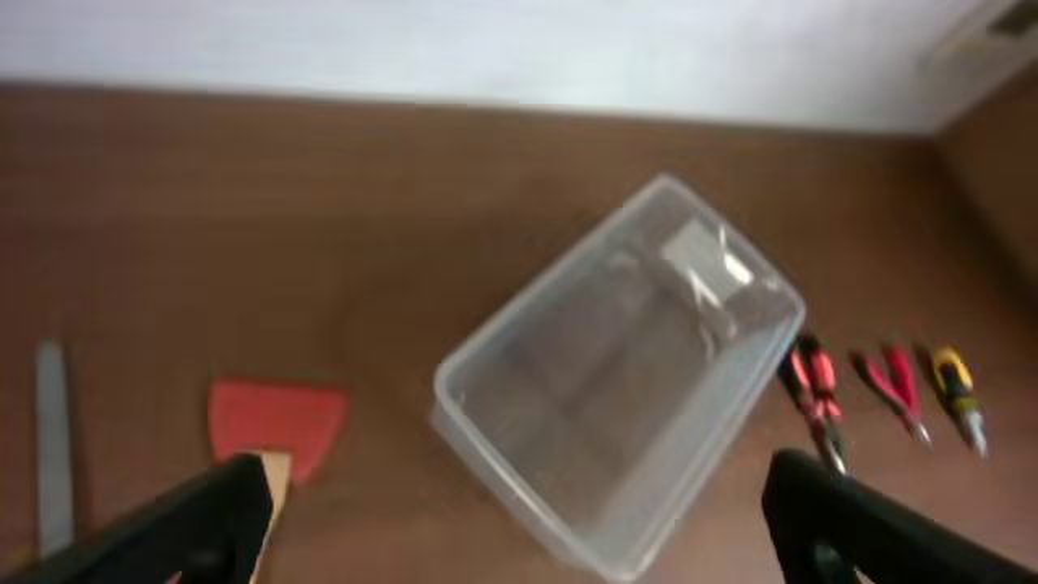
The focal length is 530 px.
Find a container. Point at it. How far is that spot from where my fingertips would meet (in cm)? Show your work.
Where the fingertips would meet: pixel (515, 479), depth ≈ 9.5 cm
Container: pixel (600, 386), depth ≈ 49.4 cm
Forward = object depth - fingertip depth = 49.4 - 9.5 = 39.9 cm
Right of the fingertips ≈ 7.6 cm
Down from the fingertips ≈ 5.4 cm
Total distance = √(forward² + right² + down²) = √(39.9² + 7.6² + 5.4²) = 41.0 cm
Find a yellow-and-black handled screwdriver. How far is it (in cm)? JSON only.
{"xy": [952, 378], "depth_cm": 61.6}
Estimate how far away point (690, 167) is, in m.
0.677
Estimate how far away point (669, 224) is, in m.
0.530
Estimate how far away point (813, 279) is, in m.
0.653
